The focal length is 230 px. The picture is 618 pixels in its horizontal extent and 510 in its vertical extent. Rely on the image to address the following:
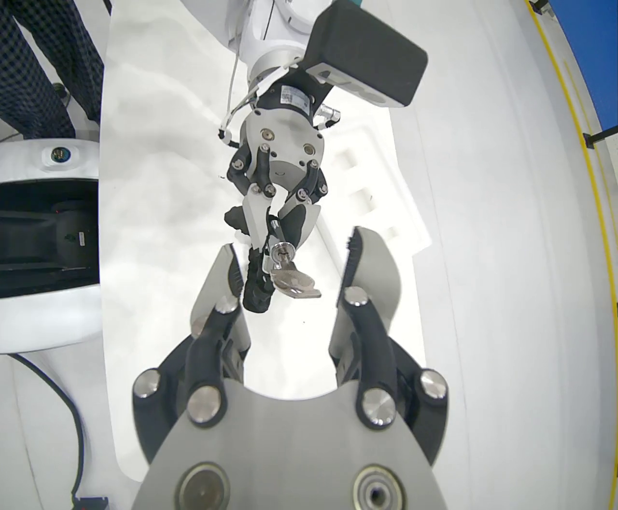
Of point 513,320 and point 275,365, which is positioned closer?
point 275,365

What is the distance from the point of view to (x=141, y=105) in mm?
418

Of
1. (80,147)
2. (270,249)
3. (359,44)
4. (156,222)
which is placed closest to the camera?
(359,44)

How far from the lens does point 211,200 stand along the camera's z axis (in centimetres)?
42.9

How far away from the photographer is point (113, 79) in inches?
16.13

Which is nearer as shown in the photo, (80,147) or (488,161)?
(80,147)

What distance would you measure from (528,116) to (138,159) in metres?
2.50

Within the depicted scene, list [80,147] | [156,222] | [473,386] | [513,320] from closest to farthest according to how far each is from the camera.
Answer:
[156,222]
[80,147]
[473,386]
[513,320]

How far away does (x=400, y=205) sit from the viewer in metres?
0.48

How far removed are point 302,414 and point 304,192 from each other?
6.31 inches

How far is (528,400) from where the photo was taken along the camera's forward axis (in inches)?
50.03

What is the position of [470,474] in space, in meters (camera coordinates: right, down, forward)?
(0.972, 1.311, 1.131)

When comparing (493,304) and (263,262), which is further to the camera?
(493,304)

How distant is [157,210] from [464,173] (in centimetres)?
163.9

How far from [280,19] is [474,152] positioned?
1697 mm

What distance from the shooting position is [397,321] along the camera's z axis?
48.4 cm

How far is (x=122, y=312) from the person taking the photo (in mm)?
377

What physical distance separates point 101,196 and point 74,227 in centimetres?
35.2

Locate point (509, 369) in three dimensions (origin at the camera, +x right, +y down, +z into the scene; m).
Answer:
(1.269, 0.761, 1.265)

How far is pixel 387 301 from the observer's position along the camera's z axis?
8.7 cm

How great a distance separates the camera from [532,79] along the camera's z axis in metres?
1.68

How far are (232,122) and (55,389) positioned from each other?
1215 millimetres

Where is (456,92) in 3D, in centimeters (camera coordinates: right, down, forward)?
(105.0, -100.2, 144.3)
